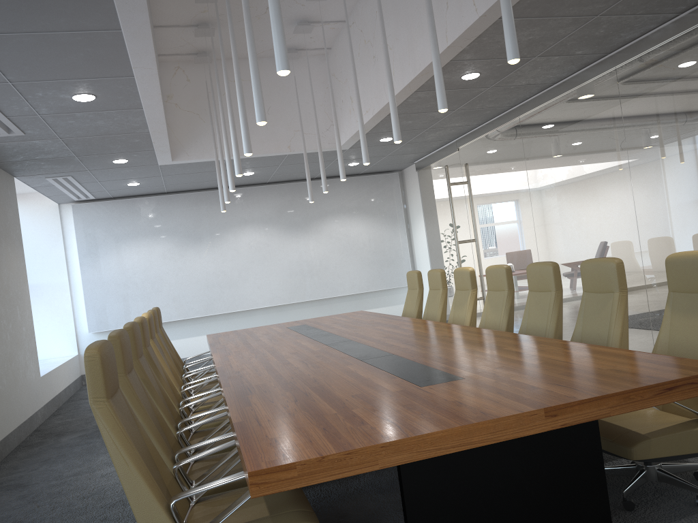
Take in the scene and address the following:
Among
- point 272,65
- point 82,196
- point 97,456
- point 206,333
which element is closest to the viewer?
point 97,456

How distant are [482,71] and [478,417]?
195 inches

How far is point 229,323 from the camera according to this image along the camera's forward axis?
40.3ft

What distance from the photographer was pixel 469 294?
6.71 meters

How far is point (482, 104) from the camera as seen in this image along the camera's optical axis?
8127 millimetres

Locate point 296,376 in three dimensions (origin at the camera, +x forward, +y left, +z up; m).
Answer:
(4.17, 0.36, -0.79)

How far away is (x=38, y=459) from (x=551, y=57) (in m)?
6.93

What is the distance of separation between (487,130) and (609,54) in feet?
9.50

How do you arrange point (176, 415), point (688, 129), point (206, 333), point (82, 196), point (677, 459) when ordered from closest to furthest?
point (677, 459)
point (176, 415)
point (688, 129)
point (82, 196)
point (206, 333)

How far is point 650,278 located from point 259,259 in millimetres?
7708

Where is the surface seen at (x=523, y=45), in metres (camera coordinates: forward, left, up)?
(5.89, -1.70, 2.11)

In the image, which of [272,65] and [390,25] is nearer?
[390,25]

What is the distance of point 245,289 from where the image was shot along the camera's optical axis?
12199mm

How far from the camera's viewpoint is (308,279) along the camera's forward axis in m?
12.5

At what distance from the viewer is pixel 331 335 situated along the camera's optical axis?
6360 mm

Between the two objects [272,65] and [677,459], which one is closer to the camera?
[677,459]

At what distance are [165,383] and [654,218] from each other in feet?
16.8

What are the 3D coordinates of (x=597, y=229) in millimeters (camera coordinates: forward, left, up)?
(7214, -2965, 378)

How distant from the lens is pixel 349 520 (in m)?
3.83

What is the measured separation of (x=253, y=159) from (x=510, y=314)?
213 inches

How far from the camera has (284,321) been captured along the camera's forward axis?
1258 cm

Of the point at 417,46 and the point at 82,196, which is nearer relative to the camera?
the point at 417,46

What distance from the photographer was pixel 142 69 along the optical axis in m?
5.14
